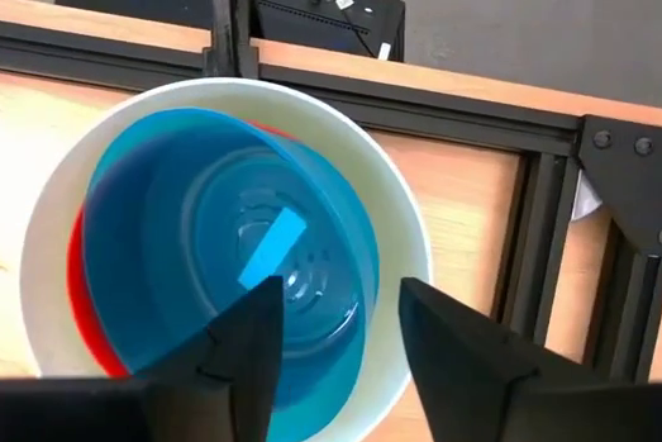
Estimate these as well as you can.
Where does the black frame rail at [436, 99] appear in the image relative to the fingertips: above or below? The black frame rail at [436, 99] appears above the fingertips in the image.
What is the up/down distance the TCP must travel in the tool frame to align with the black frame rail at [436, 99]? Shift 1.7 inches up to line up.
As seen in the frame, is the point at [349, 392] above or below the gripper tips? The point at [349, 392] appears below the gripper tips in the frame.
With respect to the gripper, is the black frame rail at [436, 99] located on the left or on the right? From what I can see, right.
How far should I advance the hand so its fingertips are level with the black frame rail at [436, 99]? Estimated 4.2 inches.
